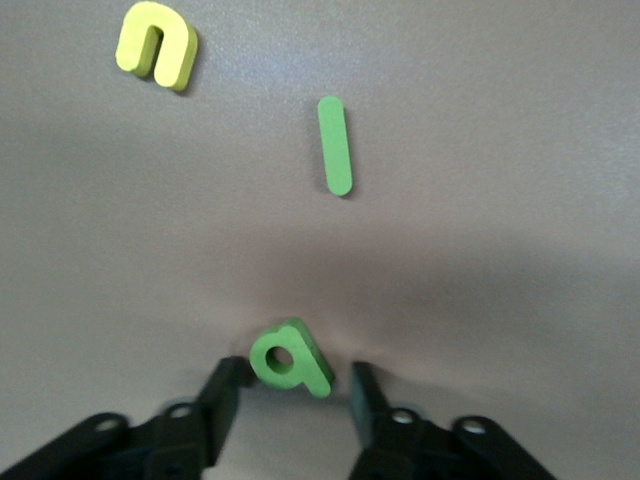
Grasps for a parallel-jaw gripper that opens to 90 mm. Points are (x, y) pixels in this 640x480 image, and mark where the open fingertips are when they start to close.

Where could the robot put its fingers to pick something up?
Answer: [[239, 382], [343, 337]]

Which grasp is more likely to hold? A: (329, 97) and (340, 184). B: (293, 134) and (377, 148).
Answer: B

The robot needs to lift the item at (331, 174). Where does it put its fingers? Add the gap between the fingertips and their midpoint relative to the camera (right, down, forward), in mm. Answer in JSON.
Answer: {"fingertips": [[291, 150], [380, 143]], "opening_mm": 31, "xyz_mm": [4, -33, 134]}

